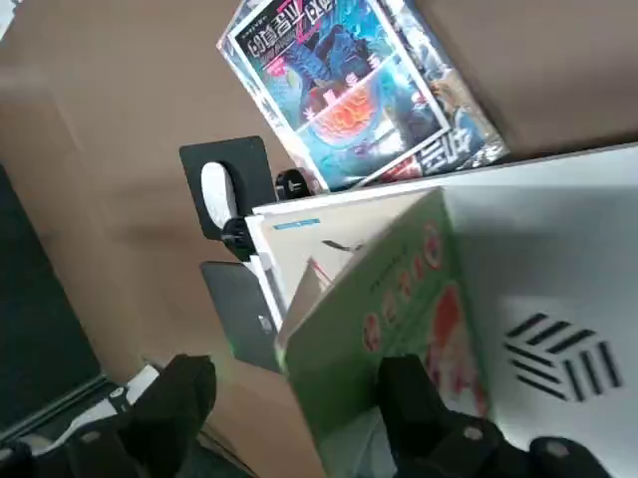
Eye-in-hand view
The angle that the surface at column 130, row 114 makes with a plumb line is 90 deg.
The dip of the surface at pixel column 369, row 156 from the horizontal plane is 16 deg.
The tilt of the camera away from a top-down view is 46 deg.
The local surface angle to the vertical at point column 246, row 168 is 89 deg.
